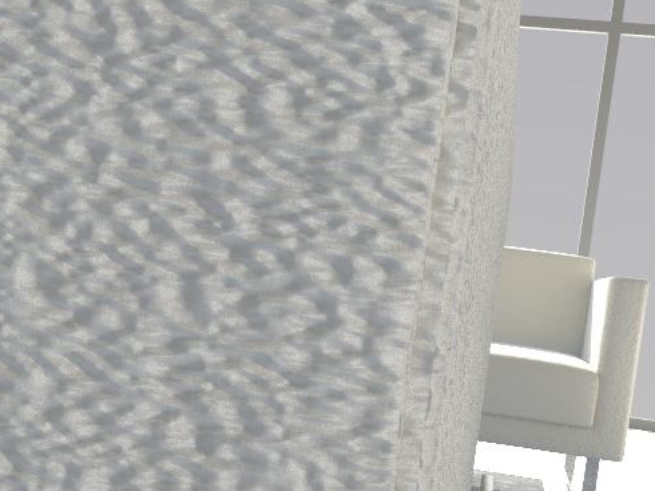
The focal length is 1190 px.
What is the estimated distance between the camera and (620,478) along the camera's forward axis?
3.71 metres

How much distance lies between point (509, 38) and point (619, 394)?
274cm

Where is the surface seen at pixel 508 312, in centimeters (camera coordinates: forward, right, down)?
(350, 52, 20)

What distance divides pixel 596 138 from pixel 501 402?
2.76m

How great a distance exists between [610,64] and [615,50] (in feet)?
0.22

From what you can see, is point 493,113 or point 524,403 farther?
point 524,403

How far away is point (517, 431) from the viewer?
291 cm

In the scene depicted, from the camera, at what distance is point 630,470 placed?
3.93 metres

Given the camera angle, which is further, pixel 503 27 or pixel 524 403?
pixel 524 403

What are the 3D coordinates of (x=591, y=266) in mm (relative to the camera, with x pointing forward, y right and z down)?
(3487, 753, 66)

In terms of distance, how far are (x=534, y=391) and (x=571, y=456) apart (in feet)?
2.75

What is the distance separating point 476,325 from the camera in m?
0.30

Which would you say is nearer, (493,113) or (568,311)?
(493,113)

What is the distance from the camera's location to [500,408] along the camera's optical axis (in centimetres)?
290

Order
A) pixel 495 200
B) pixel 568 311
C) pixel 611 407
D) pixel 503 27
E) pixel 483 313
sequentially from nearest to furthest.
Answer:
pixel 503 27 < pixel 495 200 < pixel 483 313 < pixel 611 407 < pixel 568 311

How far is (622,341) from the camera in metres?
2.88

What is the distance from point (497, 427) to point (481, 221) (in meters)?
2.76

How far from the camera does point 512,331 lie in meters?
3.50

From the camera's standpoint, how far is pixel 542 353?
9.92ft

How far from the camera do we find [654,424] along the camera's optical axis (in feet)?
17.5

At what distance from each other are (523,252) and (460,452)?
3.24m

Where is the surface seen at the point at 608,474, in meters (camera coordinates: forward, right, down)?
(3.77, 0.88, 0.72)

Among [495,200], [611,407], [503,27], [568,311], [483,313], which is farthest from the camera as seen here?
[568,311]
